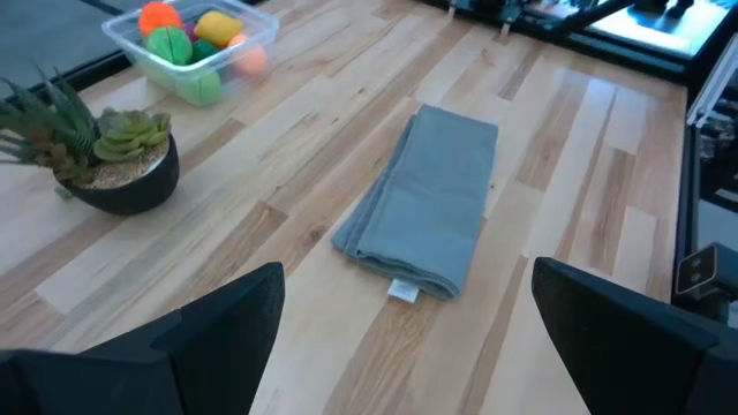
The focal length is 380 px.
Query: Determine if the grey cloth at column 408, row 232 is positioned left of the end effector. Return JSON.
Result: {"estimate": false}
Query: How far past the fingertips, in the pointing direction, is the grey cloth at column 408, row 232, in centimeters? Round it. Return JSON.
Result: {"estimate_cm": 23}
